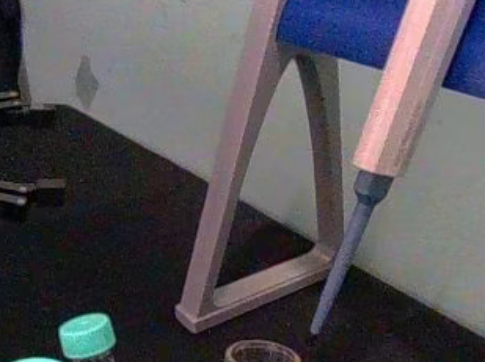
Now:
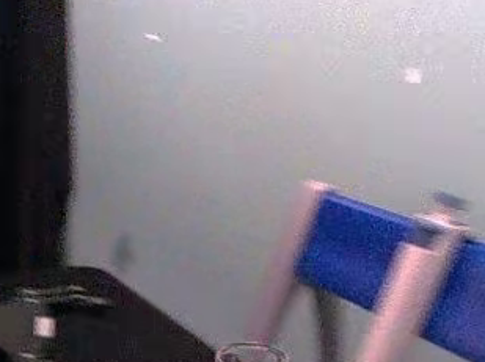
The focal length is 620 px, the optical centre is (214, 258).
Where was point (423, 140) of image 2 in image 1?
out of view
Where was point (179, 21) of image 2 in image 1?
out of view
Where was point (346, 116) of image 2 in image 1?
out of view
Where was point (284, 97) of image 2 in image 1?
out of view
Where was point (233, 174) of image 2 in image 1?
out of view
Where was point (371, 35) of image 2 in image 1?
out of view
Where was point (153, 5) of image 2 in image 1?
out of view
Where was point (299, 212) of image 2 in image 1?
out of view
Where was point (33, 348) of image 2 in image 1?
out of view
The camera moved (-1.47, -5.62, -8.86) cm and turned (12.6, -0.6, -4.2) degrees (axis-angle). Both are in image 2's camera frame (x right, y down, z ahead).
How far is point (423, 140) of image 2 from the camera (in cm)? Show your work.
In image 1: out of view, so can't triangulate
Estimated depth ≈ 51.7 cm
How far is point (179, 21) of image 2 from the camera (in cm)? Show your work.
In image 1: out of view, so can't triangulate
Estimated depth ≈ 78.3 cm
